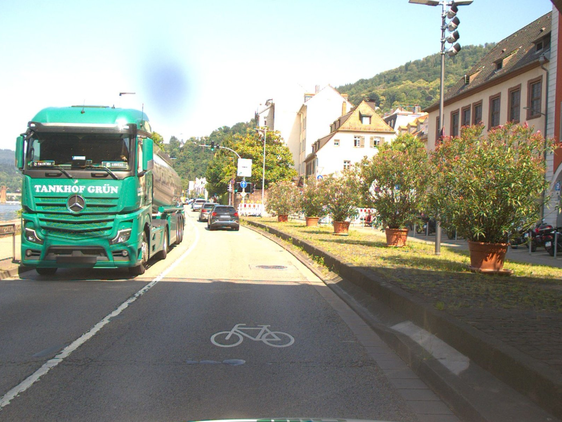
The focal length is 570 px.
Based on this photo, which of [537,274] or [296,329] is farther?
[537,274]

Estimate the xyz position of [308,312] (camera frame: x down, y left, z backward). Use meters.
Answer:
(1.46, -0.42, -8.60)

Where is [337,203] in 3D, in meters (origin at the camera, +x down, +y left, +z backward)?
(-0.32, -2.56, -25.61)

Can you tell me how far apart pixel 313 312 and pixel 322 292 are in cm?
205

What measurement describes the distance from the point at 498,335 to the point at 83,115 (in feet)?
32.6

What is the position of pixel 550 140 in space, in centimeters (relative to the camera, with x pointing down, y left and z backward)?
(-135, -541, -1148)

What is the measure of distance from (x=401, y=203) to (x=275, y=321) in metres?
11.0

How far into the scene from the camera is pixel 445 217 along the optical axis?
11.7 meters

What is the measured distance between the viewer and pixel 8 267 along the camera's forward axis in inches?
523

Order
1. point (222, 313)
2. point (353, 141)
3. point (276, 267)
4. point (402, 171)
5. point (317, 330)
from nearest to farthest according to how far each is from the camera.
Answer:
point (317, 330), point (222, 313), point (276, 267), point (402, 171), point (353, 141)

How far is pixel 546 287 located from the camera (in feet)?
30.5

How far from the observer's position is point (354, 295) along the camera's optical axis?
10.0 metres

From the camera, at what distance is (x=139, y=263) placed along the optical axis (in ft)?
40.2

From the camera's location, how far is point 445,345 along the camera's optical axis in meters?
5.78

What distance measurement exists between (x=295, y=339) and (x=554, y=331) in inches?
111

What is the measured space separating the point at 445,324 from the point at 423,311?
78cm

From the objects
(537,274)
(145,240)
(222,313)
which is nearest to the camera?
(222,313)

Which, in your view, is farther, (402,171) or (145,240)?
(402,171)

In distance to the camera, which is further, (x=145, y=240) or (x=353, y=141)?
(x=353, y=141)

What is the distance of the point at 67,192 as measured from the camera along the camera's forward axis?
465 inches

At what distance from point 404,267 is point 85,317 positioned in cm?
621

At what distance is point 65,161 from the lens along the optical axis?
1323 cm

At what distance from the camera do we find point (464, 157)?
11.2m
